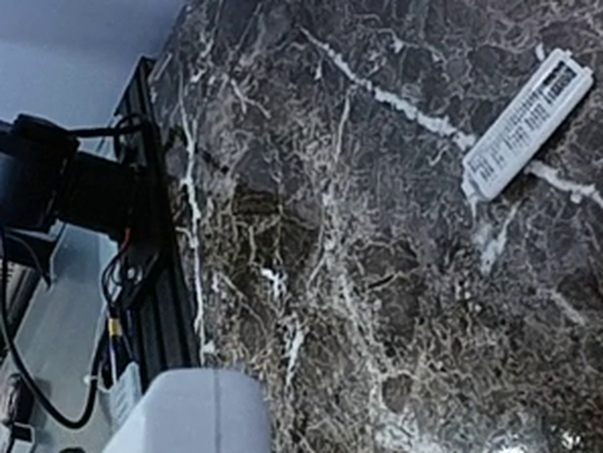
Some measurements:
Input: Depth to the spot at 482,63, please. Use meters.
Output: 0.269
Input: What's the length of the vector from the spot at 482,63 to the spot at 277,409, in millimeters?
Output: 184
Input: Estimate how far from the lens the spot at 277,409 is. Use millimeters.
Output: 332
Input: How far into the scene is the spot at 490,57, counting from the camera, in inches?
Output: 10.5
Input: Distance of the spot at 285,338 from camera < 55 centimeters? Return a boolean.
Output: True
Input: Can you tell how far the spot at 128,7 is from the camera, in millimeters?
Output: 673
